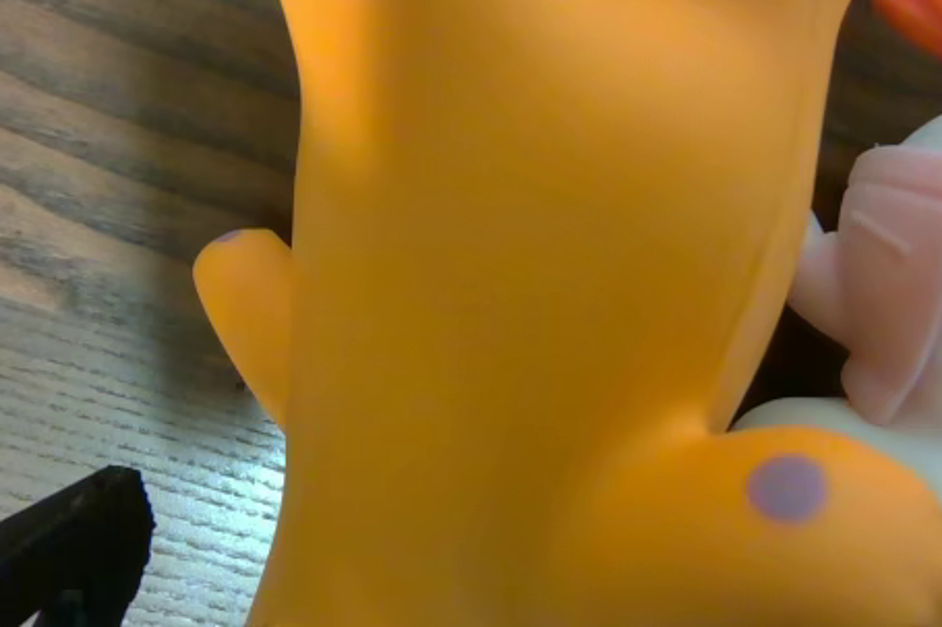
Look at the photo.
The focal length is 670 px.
Could you work out how far sideways the hand needs to shift to line up with the orange rubber toy in meters?
right: 0.005 m
Wrist camera view: which way, up or down, to aim the gripper at the orange rubber toy?
up
